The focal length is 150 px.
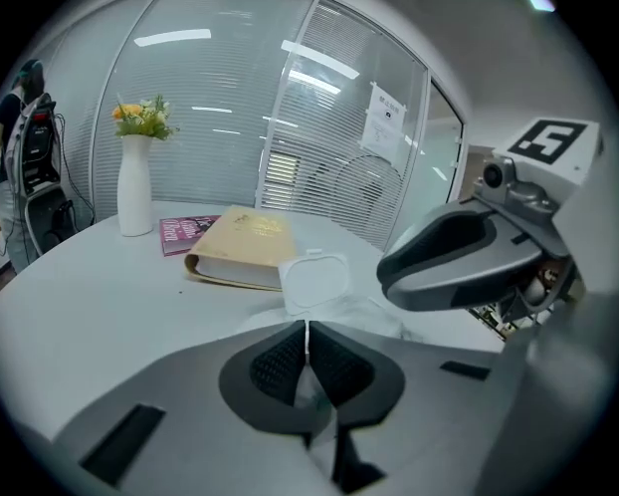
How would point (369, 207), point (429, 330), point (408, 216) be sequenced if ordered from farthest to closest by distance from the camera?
point (408, 216) > point (369, 207) > point (429, 330)

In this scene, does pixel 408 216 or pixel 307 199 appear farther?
pixel 408 216

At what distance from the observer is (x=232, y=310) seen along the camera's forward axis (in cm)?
17.1

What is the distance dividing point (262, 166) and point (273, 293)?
2.298ft

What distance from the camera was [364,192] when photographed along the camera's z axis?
0.964 metres

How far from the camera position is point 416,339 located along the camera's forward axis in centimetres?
17.9

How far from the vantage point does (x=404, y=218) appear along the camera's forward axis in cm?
122.4

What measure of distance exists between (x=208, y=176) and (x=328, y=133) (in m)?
0.682

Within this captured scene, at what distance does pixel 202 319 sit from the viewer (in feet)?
0.472

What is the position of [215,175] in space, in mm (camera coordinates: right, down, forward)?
(-469, -362, 634)

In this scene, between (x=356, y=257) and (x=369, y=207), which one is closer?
(x=356, y=257)

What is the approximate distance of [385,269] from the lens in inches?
4.18

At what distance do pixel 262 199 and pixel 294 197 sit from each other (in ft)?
0.584

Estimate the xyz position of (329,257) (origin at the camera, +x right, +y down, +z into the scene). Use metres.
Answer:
(0.021, 0.010, 0.154)

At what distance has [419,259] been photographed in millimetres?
113

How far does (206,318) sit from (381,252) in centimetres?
55.6

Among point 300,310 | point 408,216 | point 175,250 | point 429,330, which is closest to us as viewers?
point 300,310

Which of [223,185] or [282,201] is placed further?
[282,201]

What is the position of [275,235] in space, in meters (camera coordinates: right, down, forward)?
(-0.065, -0.024, 0.279)

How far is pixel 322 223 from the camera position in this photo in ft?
2.485

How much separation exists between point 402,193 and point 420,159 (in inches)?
14.60

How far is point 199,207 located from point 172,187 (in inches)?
9.31

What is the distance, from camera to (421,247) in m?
0.109
